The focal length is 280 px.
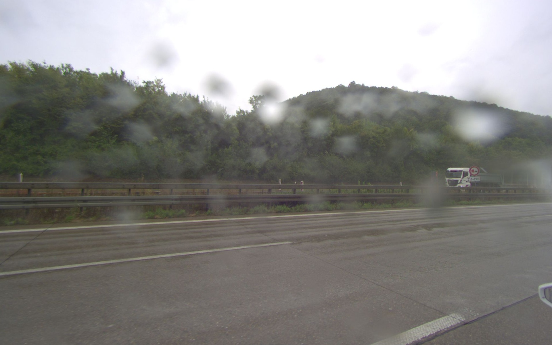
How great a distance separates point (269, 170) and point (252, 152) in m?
3.37

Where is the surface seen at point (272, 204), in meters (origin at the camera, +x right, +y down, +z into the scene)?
(-0.28, 1.33, 13.07)

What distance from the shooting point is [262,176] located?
38.8m

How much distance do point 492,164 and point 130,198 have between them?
80.5ft

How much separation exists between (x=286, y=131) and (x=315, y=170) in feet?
23.5

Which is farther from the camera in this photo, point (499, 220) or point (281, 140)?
point (281, 140)

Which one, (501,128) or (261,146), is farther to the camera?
(261,146)

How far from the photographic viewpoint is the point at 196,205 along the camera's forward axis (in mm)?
10955

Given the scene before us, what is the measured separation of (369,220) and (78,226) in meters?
9.18

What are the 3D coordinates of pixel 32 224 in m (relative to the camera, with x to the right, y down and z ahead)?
(-6.76, 1.33, 7.78)

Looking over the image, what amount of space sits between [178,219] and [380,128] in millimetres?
51125

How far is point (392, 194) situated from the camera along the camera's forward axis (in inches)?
618

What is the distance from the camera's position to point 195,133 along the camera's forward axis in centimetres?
3664

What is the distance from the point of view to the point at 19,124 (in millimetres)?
27947

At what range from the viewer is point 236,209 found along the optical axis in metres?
10.9

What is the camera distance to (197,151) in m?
35.2

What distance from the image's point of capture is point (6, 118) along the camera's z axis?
27.5m

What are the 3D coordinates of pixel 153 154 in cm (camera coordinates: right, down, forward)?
(-1465, -224, 3322)

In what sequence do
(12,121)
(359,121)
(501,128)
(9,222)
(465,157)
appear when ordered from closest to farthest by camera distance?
(9,222)
(501,128)
(465,157)
(12,121)
(359,121)

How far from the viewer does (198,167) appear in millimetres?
33975

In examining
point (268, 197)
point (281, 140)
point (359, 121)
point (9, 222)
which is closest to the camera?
point (9, 222)

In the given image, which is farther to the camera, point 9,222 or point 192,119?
point 192,119

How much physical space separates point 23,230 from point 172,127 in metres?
30.1
